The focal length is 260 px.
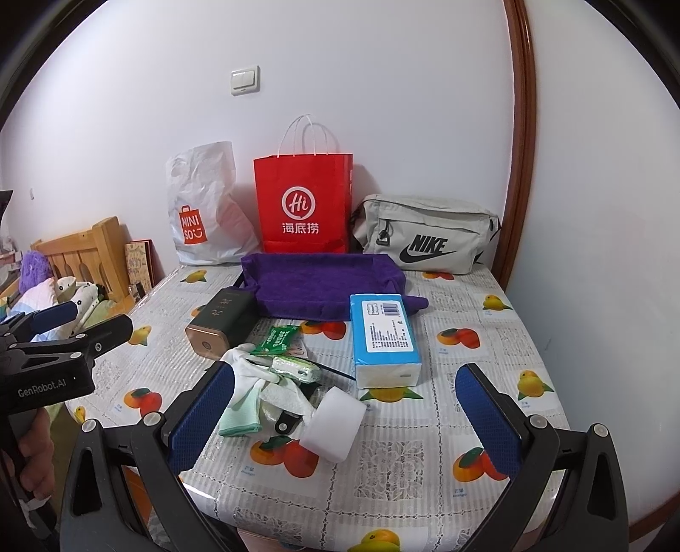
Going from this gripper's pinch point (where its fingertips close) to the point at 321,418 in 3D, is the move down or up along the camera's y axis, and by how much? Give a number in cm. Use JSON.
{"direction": "down", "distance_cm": 11.5}

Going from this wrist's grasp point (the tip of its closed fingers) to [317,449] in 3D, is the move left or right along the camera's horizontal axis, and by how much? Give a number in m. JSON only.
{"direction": "left", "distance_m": 0.033}

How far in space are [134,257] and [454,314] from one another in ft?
3.761

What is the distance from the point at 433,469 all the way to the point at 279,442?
0.627ft

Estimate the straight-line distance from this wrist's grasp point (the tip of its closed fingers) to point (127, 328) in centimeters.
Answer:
14.8

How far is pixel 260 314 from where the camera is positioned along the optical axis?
47.4cm

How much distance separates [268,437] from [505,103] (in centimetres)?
95.9

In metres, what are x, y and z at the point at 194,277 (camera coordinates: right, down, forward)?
(-0.401, -0.032, 0.616)

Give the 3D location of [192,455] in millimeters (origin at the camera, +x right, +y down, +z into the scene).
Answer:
(-50, 54, 62)

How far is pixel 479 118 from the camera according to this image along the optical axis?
1.834 ft

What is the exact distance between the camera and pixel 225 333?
1.199ft

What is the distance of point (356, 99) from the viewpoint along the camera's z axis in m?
0.573

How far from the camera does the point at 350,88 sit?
0.555 m

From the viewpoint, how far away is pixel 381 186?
0.697 m

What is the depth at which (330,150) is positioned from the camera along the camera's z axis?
653 millimetres

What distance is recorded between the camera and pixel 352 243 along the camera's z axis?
73.0cm

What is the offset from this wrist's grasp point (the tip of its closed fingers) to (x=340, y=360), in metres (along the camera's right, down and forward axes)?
(-0.010, 0.077, 0.275)

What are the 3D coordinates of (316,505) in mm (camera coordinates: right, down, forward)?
(-31, 233, 209)

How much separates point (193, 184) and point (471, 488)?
2.548ft

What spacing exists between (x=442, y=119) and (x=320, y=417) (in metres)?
0.749

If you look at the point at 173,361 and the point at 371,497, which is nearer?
the point at 371,497

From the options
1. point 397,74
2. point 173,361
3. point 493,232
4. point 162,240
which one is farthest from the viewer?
point 162,240

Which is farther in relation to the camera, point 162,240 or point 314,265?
point 162,240

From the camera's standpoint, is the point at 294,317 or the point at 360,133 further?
the point at 360,133

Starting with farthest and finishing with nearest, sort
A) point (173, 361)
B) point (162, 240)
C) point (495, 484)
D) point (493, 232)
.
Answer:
point (162, 240) → point (493, 232) → point (173, 361) → point (495, 484)

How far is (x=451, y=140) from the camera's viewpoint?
607mm

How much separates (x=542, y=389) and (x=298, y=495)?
1.298ft
